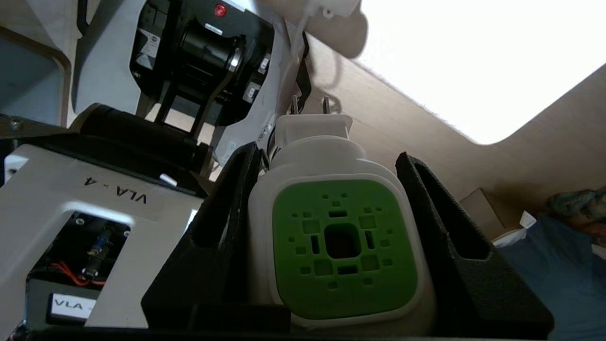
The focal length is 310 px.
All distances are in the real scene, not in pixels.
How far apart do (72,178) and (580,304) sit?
5.064ft

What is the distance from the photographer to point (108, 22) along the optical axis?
70.9cm

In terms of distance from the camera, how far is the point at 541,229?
122.7 cm

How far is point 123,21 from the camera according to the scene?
27.76 inches

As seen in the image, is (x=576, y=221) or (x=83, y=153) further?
(x=576, y=221)

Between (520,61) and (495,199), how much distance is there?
1457 mm

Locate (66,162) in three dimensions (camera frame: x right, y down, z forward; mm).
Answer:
(-237, -9, 299)

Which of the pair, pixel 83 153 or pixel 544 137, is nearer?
pixel 83 153

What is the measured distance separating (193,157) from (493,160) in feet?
4.441

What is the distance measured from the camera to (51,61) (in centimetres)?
98.6

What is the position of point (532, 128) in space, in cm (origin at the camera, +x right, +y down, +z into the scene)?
(91.5, -17.5, 121.6)

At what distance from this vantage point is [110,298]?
0.237 meters

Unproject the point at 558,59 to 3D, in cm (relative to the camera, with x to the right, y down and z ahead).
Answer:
(21.6, -9.5, 25.6)

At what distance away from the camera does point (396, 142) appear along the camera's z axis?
1.305m

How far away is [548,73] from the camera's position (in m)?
0.264

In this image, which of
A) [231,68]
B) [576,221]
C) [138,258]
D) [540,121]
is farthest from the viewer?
[576,221]

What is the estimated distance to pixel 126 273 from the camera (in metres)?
0.254

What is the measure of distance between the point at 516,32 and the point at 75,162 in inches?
16.53

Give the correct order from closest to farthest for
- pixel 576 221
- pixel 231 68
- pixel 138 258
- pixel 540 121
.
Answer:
1. pixel 138 258
2. pixel 231 68
3. pixel 540 121
4. pixel 576 221

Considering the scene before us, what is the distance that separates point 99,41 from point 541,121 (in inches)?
59.88

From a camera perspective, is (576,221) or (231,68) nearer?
(231,68)

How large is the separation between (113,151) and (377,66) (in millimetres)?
293

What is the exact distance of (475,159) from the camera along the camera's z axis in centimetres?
134.7
